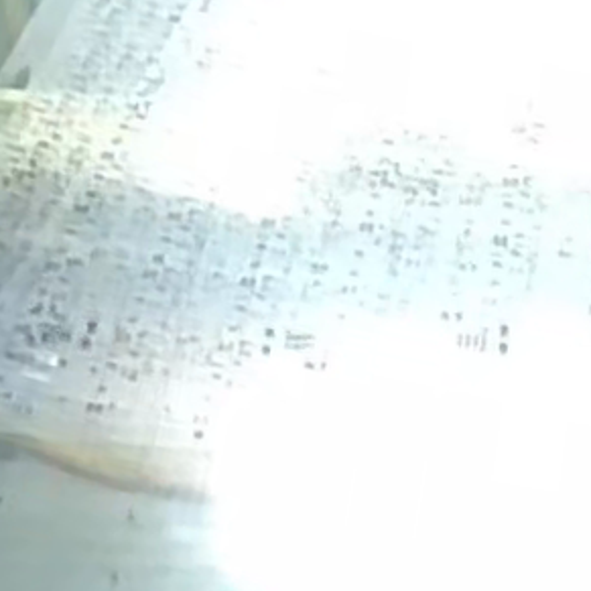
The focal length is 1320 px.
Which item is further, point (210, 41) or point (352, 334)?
point (210, 41)

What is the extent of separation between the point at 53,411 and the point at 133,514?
0.047 m

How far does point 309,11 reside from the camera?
524mm

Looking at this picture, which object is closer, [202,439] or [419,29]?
[202,439]

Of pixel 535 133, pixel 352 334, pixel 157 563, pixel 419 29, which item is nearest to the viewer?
pixel 157 563

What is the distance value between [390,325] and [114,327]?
0.087m

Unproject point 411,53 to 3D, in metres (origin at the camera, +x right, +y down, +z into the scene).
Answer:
(0.044, -0.092, 0.499)

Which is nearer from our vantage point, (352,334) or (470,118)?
(352,334)

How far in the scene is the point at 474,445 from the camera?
0.376 m

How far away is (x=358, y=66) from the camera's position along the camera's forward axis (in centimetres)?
49.8

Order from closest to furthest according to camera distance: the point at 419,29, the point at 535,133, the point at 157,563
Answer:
1. the point at 157,563
2. the point at 535,133
3. the point at 419,29

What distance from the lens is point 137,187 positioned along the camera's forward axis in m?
0.463

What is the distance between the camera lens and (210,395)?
0.398 m

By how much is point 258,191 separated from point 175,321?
6.1 cm

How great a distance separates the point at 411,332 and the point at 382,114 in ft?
0.343

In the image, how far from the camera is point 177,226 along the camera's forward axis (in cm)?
44.7

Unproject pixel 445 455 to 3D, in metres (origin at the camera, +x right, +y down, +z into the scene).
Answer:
(0.043, 0.046, 0.376)

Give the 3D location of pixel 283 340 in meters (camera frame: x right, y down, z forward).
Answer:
(-0.004, 0.014, 0.408)

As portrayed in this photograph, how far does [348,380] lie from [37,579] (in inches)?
4.03

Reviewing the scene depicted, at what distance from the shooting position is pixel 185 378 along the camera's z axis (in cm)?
40.3

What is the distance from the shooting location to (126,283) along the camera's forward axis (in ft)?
1.416

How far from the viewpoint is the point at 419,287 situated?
1.358 ft

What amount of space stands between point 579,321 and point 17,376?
172 millimetres
